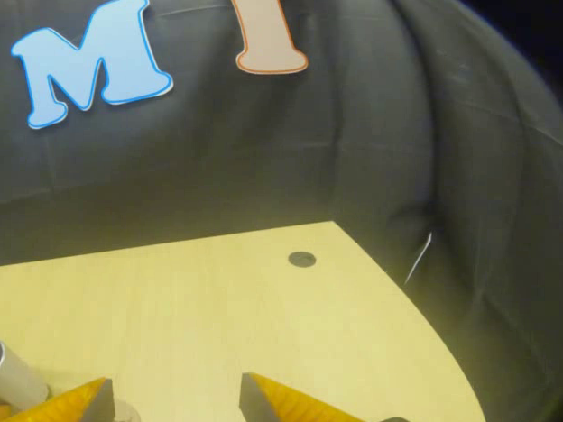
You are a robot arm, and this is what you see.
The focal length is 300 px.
Question: nearer the camera? pixel (87, 188) or pixel (399, 195)
Answer: pixel (87, 188)

Question: How far from the camera would you say pixel (397, 297) is in inches? Leave out the unit.
Answer: 18.3

Question: Is the camera closer to pixel (174, 185) than to pixel (174, 295)?
Answer: no

